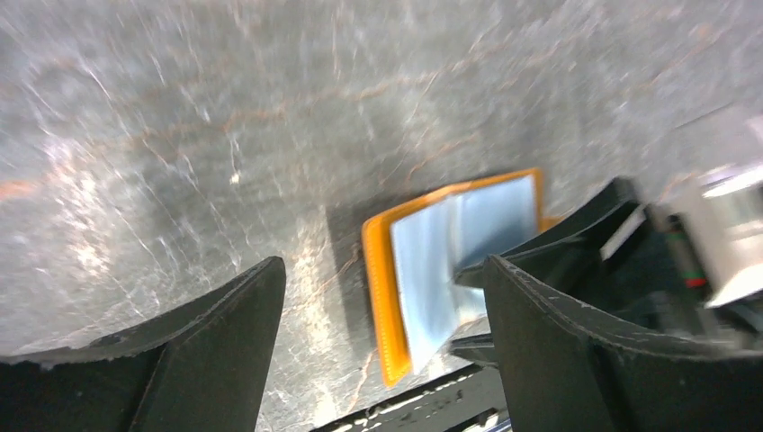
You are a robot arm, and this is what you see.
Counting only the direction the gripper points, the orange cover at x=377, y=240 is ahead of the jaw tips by 0.05 m.
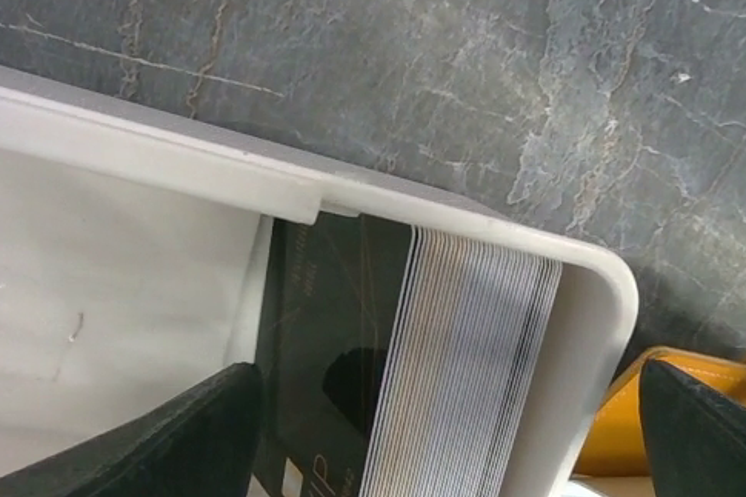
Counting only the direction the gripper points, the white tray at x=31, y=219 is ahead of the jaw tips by 0.03 m.
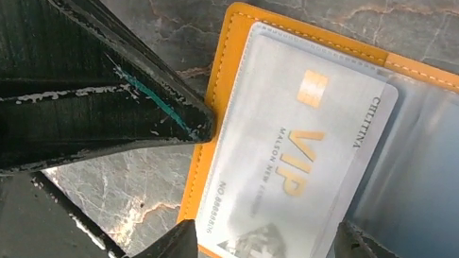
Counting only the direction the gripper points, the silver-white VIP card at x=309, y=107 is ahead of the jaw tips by 0.03 m.
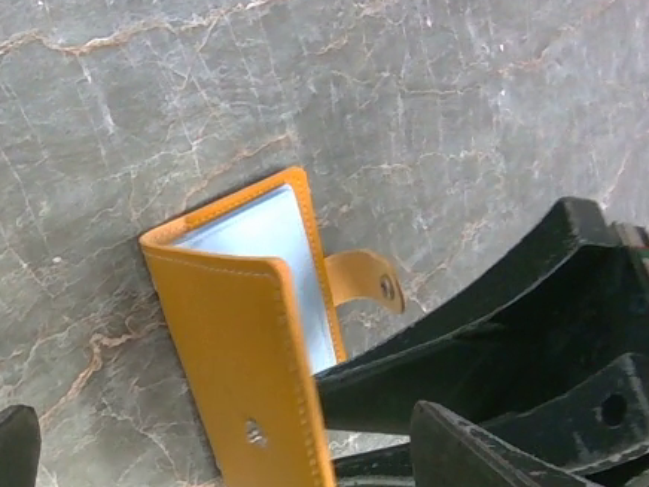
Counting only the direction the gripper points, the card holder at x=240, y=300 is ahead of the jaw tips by 0.03 m.
